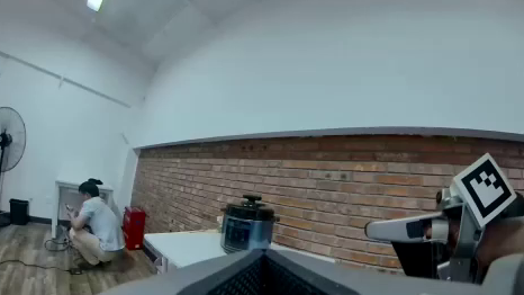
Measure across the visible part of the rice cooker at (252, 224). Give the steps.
Real size ≈ 22.6 cm
Edge pixels: (223, 222), (272, 226)
Size in pixels = sqrt((272 - 223)^2 + (226 - 222)^2) = 49 px
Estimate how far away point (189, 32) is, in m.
2.023
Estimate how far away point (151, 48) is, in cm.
232.6
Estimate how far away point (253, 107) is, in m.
1.151
